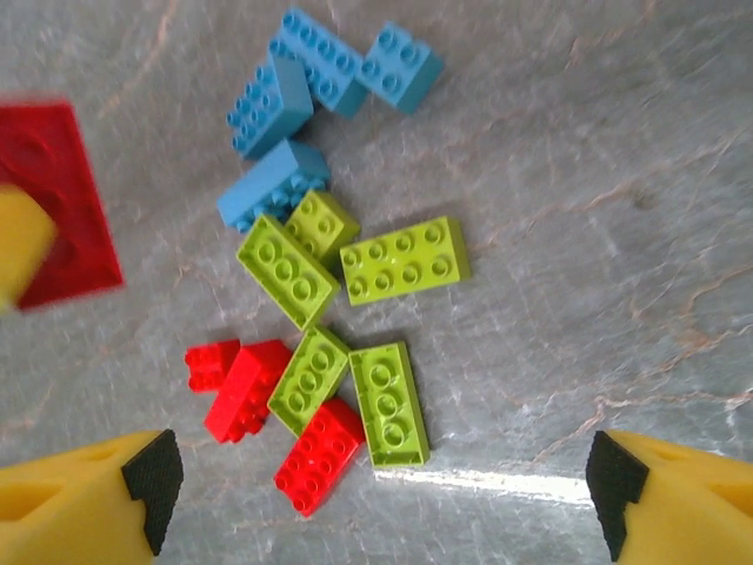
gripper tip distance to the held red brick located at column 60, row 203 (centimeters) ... 13.0
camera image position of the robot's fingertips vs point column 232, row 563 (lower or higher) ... higher
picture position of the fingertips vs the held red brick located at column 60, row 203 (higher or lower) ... lower
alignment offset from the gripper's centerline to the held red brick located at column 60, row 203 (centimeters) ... 10.3 left / 3.0 up
